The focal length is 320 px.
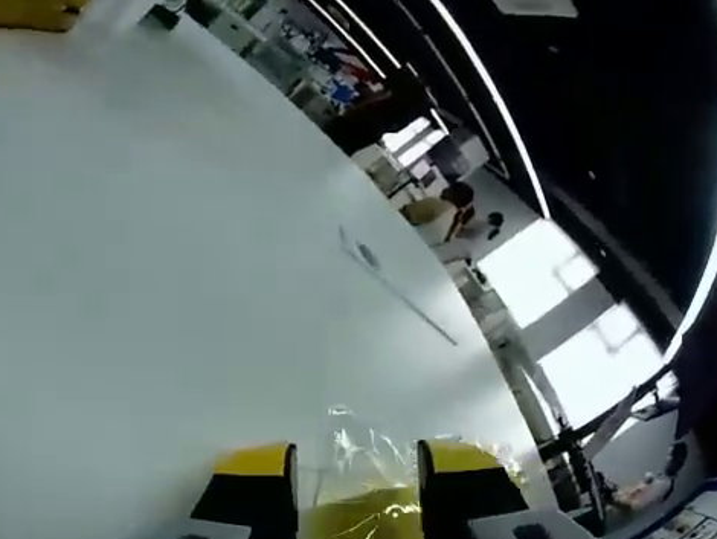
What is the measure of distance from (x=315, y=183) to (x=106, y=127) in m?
0.30

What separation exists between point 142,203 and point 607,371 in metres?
5.28

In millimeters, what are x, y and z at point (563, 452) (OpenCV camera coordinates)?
(656, 564, 745)

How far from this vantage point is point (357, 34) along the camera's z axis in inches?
193.73

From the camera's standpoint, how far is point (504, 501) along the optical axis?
0.192 feet

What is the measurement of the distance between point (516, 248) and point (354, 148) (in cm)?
405.1

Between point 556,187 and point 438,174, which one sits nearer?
point 438,174

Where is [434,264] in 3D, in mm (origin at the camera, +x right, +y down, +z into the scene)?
(229, -16, 965)

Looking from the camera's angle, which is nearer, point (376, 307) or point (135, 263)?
point (135, 263)

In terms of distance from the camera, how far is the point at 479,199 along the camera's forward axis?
21.033ft

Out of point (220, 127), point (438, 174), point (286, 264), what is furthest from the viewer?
point (438, 174)

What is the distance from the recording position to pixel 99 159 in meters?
0.12

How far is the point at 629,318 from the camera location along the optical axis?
11.892 feet

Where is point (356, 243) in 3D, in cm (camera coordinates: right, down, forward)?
(-0.3, -3.3, 40.4)

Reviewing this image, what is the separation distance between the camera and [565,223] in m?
4.91

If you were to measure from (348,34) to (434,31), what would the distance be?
1.70 metres

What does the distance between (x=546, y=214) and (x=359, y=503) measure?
6.30 metres

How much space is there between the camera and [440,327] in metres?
0.50

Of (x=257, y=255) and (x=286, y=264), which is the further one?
(x=286, y=264)

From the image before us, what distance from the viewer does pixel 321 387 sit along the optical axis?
0.17 meters

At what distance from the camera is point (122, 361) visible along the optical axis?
0.276ft

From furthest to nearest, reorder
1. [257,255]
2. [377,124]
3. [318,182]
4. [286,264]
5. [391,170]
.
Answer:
[391,170] > [377,124] > [318,182] > [286,264] > [257,255]

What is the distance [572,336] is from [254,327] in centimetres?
526.6
